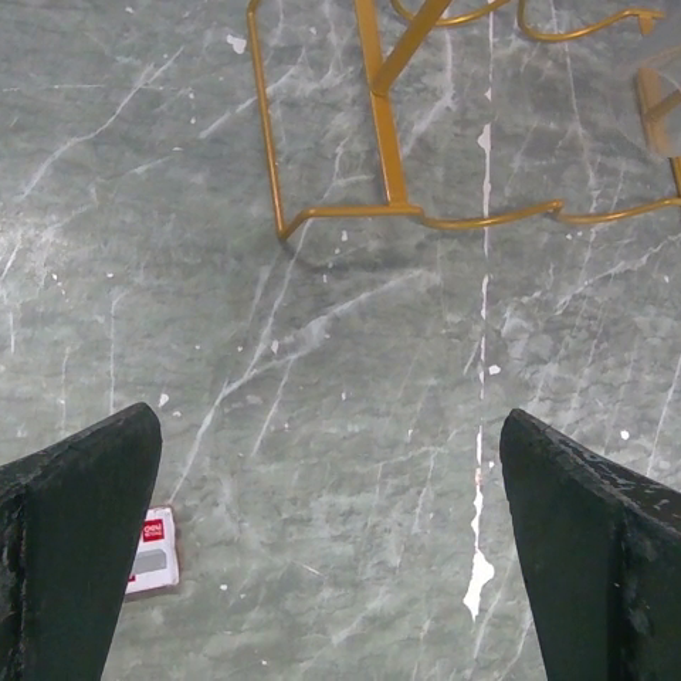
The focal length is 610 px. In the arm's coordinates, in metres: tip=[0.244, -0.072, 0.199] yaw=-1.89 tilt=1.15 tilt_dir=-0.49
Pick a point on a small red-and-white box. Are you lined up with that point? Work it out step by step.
Small red-and-white box: pixel (156, 561)
Going straight down, the gripper lands at: (209, 452)
Error right in the picture ≈ -0.024 m
Error up in the picture ≈ -0.052 m
Picture right, in the arm's axes = (cos(yaw), sin(yaw)) = (cos(-1.89), sin(-1.89)) = (-0.314, -0.949)
Picture up, in the arm's axes = (-sin(yaw), cos(yaw)) = (0.949, -0.314)
Move = error right * picture right + error up * picture up = -0.024 * (-0.314, -0.949) + (-0.052) * (0.949, -0.314) = (-0.042, 0.039) m
Target = tip + move = (0.244, -0.072) + (-0.042, 0.039) = (0.202, -0.033) m
Length of the move = sqrt((-0.042)^2 + 0.039^2) = 0.057 m
Lined up (within 0.02 m)? 0.057 >= 0.02, so no
